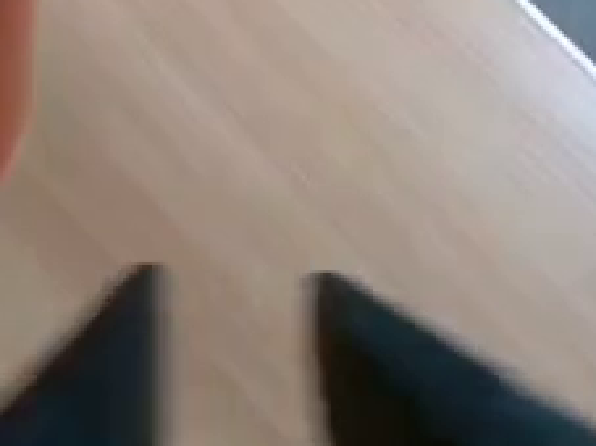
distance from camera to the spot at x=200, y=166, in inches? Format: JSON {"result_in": 7.8}
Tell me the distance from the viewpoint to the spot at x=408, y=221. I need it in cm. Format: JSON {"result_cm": 21.4}
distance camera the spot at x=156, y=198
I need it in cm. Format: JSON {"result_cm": 19.3}
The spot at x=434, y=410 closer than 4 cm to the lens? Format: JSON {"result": false}
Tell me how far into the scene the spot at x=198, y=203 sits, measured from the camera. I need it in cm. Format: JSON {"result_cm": 19.7}
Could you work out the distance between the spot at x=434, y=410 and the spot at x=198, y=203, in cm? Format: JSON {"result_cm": 13.0}
